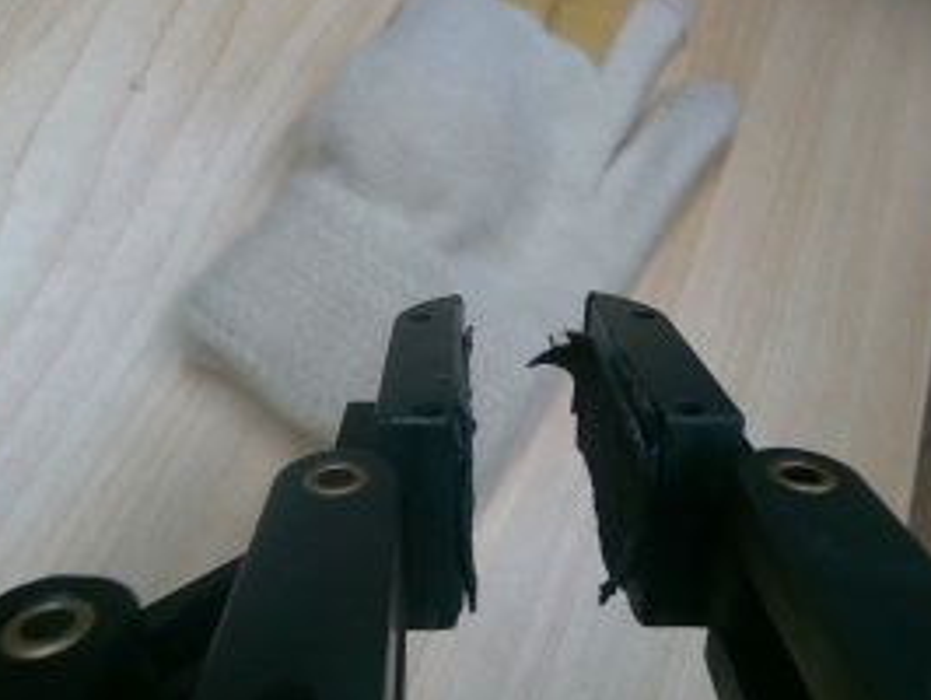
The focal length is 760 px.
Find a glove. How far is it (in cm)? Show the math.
Position in the image: (484, 187)
Edges: (323, 96), (614, 290)
Span in pixels = sqrt((614 - 323)^2 + (290 - 96)^2) = 350 px
Actual span: about 8.7 cm
Distance from the camera = focal length * actual span / span in pixels = 760 * 8.7 / 350 = 18.9 cm
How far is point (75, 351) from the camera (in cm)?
16.3
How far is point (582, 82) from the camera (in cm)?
21.5
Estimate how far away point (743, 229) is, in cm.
22.8
